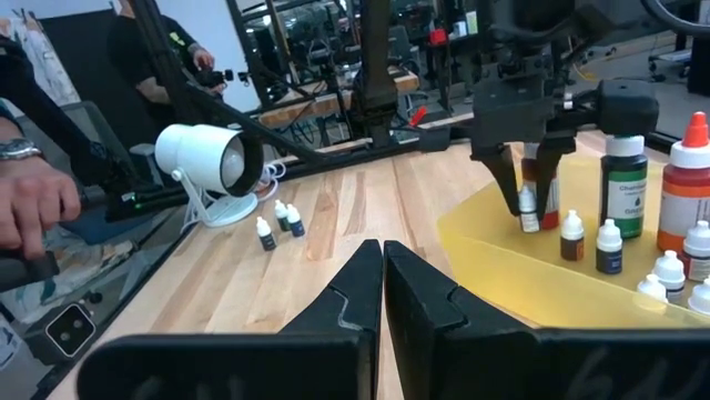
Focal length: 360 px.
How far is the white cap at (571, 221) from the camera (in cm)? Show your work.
Actual span: about 2.6 cm
Edge pixels: (571, 210), (571, 239)
Span in the image = 239 - 210 = 29 px
Depth = focal length * actual span / span in the image = 360 * 2.6 / 29 = 32.3 cm
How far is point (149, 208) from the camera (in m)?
0.794
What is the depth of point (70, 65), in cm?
255.6
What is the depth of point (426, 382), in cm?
6.8
